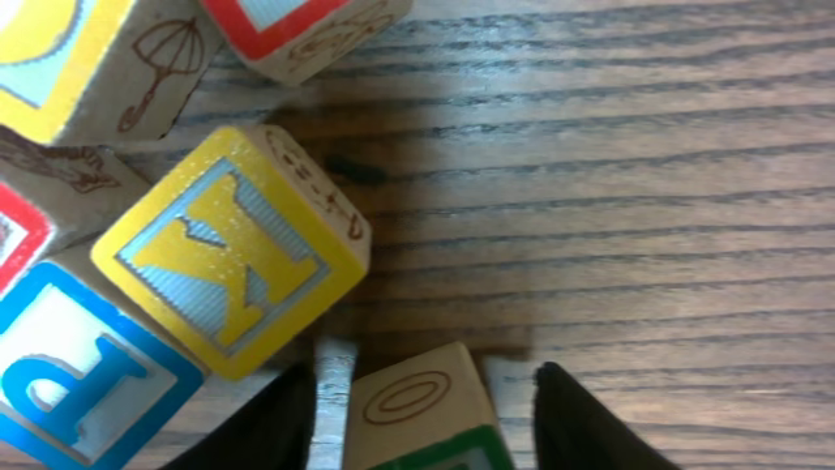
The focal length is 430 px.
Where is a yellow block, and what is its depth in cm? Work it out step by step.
Location: (225, 253)
Endpoints: (166, 176), (303, 327)
Apparent size = √((303 - 166)² + (327 - 176)²) = 204 px
Physical size ≈ 3.0 cm
Depth = focal length × physical size / apparent size = 430 × 3.0 / 204 = 6.3 cm
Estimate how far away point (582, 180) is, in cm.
9.9
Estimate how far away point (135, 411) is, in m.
0.068
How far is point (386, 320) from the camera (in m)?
0.103
